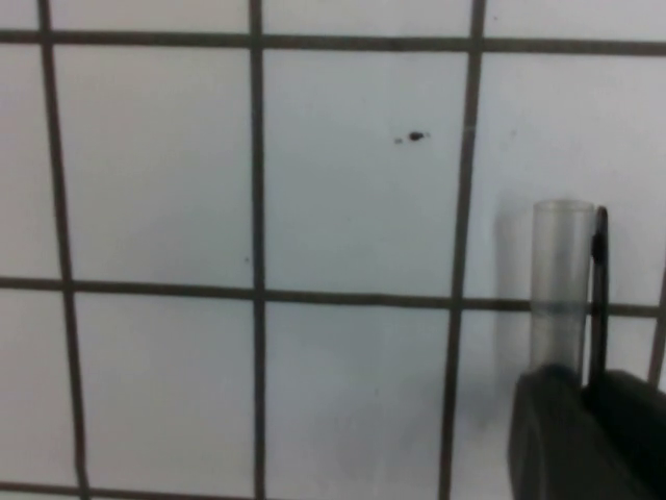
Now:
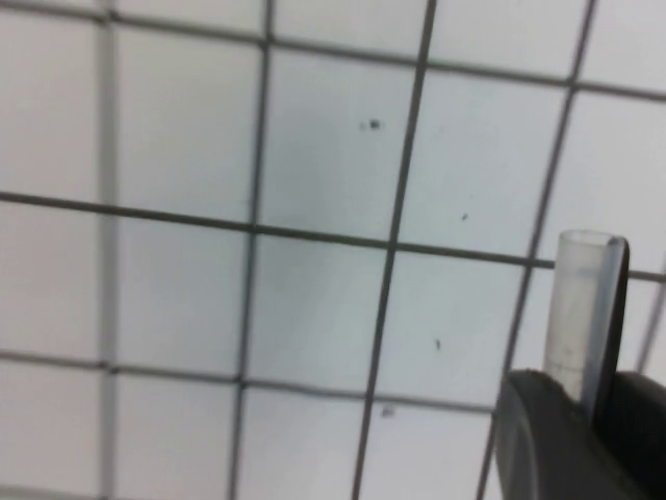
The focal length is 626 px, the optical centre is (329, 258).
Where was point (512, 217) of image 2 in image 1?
hidden
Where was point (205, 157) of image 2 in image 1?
[192, 203]
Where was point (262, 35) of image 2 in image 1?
[249, 33]
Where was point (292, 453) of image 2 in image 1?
out of view
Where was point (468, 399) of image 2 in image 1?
hidden
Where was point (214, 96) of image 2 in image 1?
[196, 121]
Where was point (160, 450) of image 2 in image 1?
out of view
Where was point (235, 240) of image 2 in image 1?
[244, 307]
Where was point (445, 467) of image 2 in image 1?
out of view
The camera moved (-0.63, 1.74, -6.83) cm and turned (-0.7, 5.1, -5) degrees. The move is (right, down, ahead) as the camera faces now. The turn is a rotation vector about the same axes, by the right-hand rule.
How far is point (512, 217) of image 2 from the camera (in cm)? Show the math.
Same point in image 1: hidden, so can't triangulate
Estimated depth ≈ 25.9 cm
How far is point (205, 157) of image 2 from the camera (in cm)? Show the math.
Same point in image 1: (192, 203)
Lens distortion: small
Without the rotation = (192, 203) rotated by (0.7, -5.1, 5) degrees = (138, 179)
Shift in x = 138 - 205 = -67 px
Pixels from centre = 138 - 329 = -191 px
Depth = (focal length · move right - pixels from centre · move ahead) / shift = (626 · (-0.63) - (-191) · (-6.83)) / (-67) = (-394.38 - 1304.53) / (-67) = -1698.91 / (-67) = 25.4 cm
